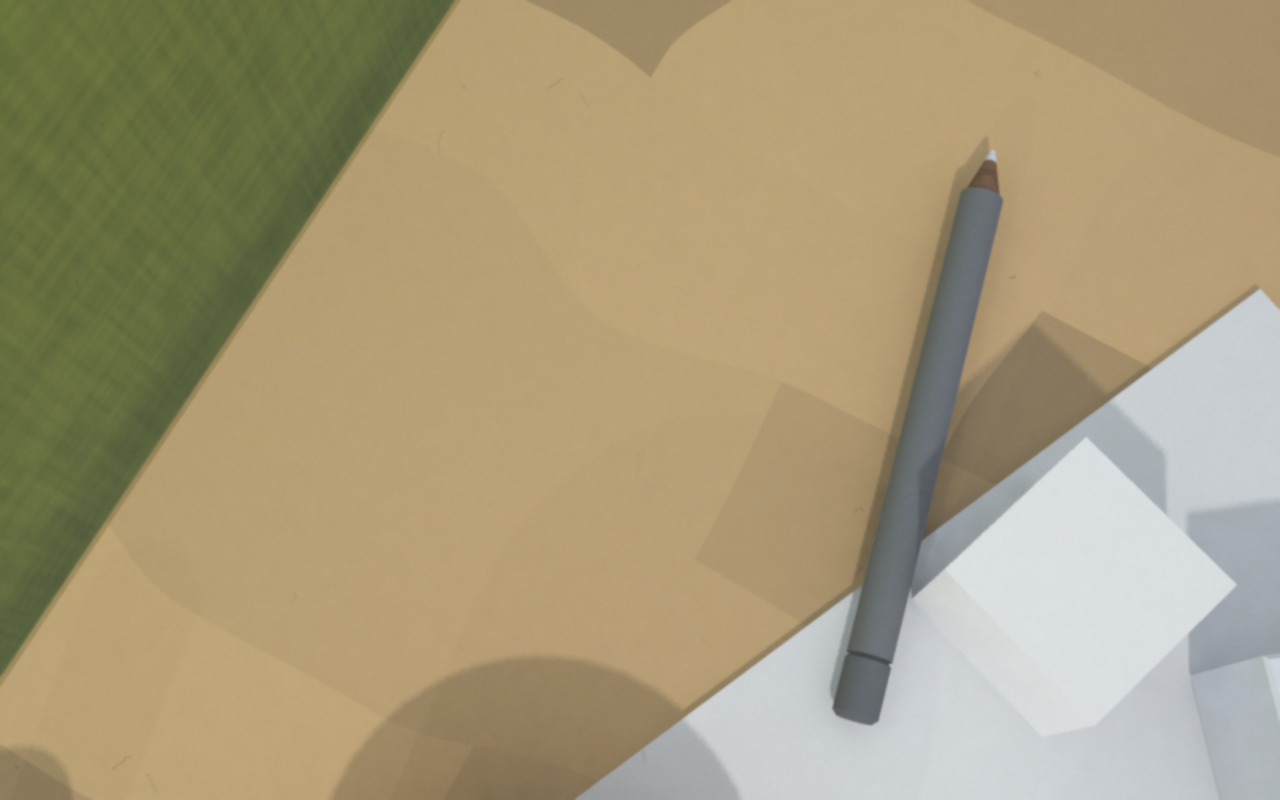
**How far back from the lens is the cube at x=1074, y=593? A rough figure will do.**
253mm

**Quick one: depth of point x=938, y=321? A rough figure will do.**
297mm

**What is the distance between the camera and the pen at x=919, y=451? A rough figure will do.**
288mm

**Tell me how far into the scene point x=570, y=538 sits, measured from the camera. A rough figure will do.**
296mm

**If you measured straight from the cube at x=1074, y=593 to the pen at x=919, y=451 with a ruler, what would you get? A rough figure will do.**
47mm

